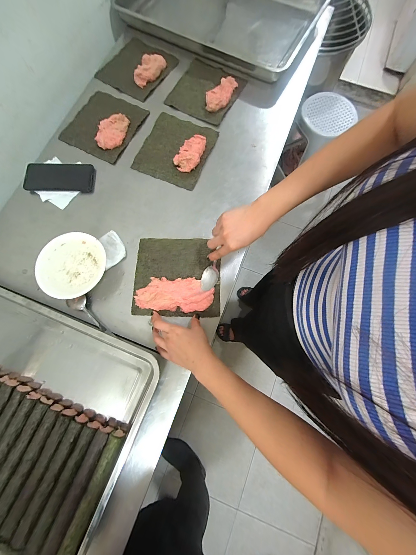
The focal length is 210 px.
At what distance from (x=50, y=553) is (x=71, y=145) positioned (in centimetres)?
84.3

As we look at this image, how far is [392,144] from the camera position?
0.280 meters

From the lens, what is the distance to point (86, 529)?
344 millimetres

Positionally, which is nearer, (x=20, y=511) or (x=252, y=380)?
(x=20, y=511)

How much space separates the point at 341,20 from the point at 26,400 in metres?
1.636

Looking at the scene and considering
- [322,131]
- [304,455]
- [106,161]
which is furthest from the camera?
[322,131]

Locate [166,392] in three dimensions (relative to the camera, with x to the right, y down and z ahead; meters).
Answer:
(-0.086, 0.239, 0.432)

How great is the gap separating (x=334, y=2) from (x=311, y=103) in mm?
311

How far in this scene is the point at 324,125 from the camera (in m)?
1.002

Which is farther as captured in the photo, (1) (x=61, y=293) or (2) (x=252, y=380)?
(2) (x=252, y=380)

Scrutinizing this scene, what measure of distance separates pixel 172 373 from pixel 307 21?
1146 millimetres

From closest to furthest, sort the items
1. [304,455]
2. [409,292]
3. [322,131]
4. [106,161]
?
[409,292]
[304,455]
[106,161]
[322,131]

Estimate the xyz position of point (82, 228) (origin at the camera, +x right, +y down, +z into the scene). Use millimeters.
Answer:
(-308, -120, 511)

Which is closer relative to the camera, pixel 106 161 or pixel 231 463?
pixel 106 161

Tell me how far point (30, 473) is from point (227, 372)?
396mm

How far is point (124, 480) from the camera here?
0.395m

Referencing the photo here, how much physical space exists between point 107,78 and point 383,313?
879mm

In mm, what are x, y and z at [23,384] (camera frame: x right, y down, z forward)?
(-376, 218, 423)

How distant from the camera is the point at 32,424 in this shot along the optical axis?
385mm

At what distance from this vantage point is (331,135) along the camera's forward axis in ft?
3.291

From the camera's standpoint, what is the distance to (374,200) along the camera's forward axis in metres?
0.145

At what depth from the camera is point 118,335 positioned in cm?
45.0

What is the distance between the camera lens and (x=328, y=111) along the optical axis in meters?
1.029
